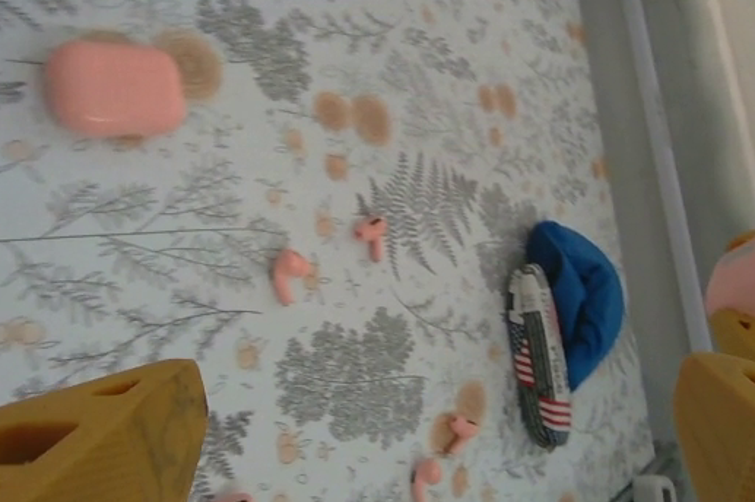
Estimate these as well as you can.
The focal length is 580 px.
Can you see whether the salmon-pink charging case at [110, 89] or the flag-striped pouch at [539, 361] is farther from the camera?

the flag-striped pouch

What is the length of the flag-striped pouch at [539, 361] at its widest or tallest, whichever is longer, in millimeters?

155 mm

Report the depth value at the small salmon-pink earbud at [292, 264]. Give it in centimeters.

33.5 cm

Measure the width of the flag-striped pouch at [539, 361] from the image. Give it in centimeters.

4.6 cm

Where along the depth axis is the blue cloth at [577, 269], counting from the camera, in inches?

22.3 in

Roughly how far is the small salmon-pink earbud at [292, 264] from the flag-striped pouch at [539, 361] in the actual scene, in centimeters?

26.4 cm

